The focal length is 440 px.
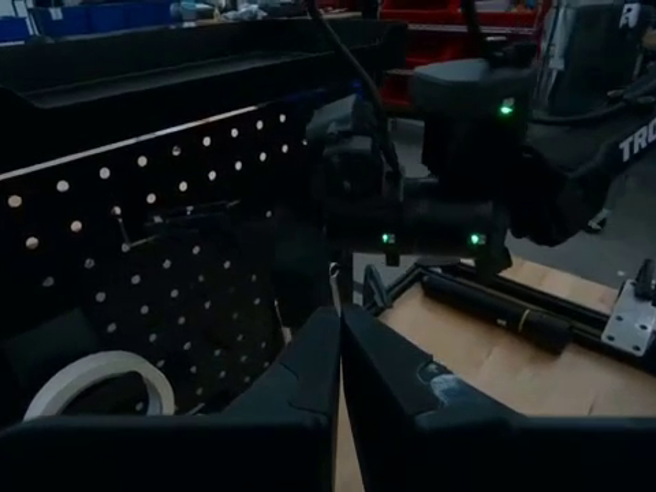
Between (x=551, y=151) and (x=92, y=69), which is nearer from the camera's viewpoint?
(x=551, y=151)

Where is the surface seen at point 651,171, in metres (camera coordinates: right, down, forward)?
(2.234, -0.516, 3.196)

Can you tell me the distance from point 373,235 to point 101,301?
0.23 metres

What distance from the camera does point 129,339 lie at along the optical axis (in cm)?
38.1

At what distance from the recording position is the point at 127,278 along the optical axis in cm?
36.2

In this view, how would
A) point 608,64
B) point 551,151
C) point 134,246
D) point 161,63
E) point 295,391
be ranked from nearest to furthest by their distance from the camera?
point 295,391 < point 551,151 < point 134,246 < point 161,63 < point 608,64

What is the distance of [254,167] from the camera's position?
1.439 feet

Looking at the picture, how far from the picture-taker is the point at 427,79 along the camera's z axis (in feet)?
0.88

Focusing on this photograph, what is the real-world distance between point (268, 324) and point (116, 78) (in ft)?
1.03

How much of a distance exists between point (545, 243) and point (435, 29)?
11.438ft

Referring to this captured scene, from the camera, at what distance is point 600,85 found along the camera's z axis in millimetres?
3063

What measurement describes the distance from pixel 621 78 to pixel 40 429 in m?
3.66

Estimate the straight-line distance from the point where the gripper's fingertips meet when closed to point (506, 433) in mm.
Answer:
71

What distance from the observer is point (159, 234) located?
37.2 centimetres

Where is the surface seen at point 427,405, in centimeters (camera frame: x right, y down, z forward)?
(1.3, 2.2, 6.1)

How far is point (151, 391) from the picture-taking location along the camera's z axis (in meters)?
0.32

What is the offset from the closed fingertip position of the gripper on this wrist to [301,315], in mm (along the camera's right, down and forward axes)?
(-20, 23, 163)

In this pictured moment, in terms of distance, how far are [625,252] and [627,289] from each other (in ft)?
6.16

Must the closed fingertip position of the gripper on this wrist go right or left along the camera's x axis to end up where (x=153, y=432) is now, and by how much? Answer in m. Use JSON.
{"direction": "left", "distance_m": 0.017}

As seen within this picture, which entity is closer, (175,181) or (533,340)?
(175,181)

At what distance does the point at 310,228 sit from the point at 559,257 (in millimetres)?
2319

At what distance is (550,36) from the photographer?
3059mm

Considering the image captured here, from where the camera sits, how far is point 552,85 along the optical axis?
3.26 metres

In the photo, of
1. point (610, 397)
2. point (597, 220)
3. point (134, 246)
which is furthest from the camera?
point (597, 220)

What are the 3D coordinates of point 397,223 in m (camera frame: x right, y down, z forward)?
(0.044, -0.015, 0.295)

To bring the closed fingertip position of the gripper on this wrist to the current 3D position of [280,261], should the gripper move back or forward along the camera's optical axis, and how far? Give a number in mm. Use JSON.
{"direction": "forward", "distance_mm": 150}

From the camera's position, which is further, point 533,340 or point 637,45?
point 637,45
